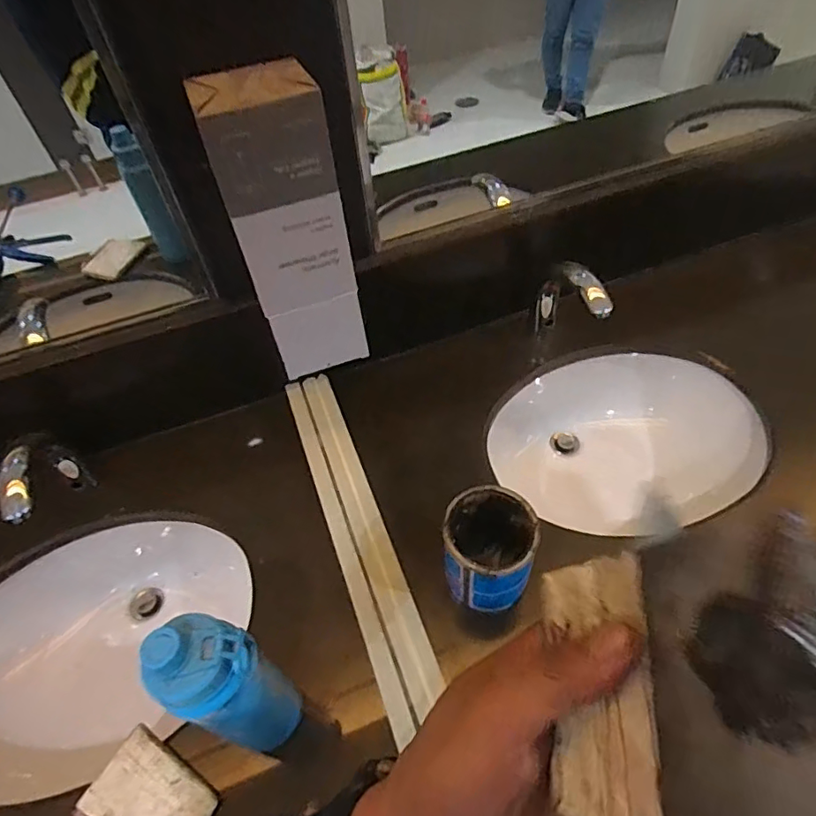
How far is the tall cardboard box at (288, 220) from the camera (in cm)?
67.3
